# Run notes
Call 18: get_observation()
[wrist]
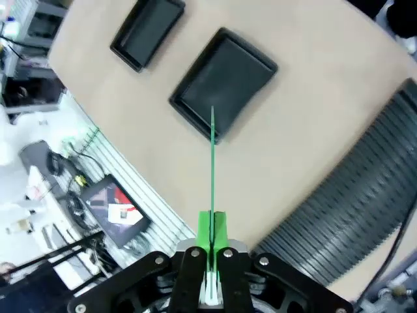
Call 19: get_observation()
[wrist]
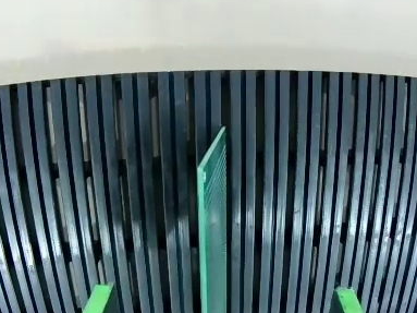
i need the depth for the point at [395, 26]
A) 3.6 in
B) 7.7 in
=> B)
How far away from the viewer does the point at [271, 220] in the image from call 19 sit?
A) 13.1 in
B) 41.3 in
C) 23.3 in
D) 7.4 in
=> D)
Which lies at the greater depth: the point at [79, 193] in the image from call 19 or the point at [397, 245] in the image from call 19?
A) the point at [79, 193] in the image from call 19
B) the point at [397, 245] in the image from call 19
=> B)
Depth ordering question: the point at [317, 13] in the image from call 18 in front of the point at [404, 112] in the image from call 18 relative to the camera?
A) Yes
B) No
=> B)
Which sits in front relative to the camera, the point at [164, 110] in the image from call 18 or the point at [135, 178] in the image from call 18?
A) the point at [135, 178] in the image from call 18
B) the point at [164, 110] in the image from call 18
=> B)
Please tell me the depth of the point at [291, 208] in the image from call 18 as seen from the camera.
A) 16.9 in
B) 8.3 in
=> A)
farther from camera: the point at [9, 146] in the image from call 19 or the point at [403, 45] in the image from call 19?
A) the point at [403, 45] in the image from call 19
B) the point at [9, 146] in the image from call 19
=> A)
